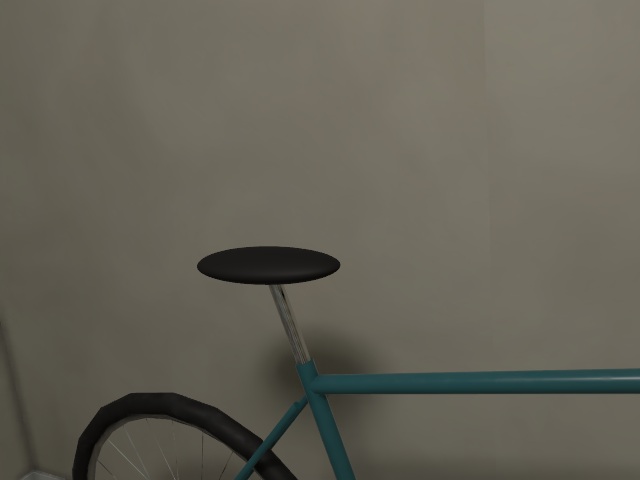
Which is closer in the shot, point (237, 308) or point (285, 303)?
point (285, 303)

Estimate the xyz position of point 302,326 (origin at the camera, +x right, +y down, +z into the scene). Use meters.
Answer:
(-0.039, 0.191, 1.291)

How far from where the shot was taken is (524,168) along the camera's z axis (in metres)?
1.00

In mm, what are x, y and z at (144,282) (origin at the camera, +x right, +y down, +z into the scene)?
(-444, 107, 1477)

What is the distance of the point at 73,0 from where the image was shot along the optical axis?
1.35 meters

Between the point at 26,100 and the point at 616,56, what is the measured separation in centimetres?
135.9

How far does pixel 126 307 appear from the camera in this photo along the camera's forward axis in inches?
60.19

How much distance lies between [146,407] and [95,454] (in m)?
0.25

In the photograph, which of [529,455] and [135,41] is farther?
[135,41]

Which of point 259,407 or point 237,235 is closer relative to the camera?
point 237,235

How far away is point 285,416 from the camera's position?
95.3 cm

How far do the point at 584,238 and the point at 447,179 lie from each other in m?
0.25

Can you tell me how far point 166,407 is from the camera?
1.11 meters

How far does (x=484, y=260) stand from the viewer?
42.17 inches

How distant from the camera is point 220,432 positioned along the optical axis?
41.80 inches

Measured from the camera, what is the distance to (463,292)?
3.623ft

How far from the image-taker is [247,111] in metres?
1.22

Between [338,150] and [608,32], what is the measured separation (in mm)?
499

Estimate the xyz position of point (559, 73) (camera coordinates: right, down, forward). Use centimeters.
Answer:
(38.6, -26.8, 94.1)

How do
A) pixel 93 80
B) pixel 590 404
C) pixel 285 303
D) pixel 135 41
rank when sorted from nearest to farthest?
pixel 285 303 < pixel 590 404 < pixel 135 41 < pixel 93 80

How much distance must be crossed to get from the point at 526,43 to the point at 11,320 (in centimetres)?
161.3

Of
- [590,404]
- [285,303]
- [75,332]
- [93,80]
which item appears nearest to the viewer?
[285,303]

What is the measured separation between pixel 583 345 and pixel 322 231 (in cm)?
53.3
